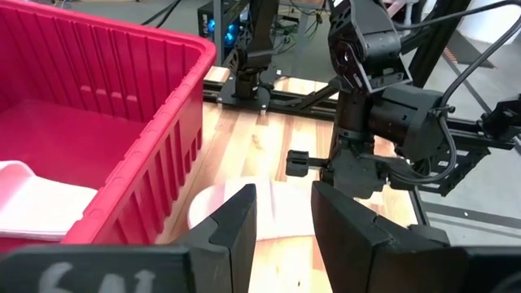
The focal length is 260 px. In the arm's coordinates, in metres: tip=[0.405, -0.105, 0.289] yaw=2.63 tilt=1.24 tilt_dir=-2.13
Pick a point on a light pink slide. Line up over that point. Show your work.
Light pink slide: at (44, 203)
Going straight down, the gripper lands: below the image
Offset right in the image ≈ -0.295 m
Offset up in the image ≈ 0.167 m
Image right, in the arm's axes = (cos(yaw), sin(yaw)) = (cos(2.63), sin(2.63)) = (-0.872, 0.490)
Image up, in the arm's axes = (-sin(yaw), cos(yaw)) = (-0.490, -0.872)
Move = offset right × image right + offset up × image up = -0.295 × (-0.872, 0.490) + 0.167 × (-0.490, -0.872) = (0.175, -0.290) m
New position = tip + move = (0.405, -0.105) + (0.175, -0.290) = (0.580, -0.395) m
Length of the move = √(0.175² + (-0.290)²) = 0.339 m
Already lined up (within 0.02 m)? 0.339 ≥ 0.02, so no
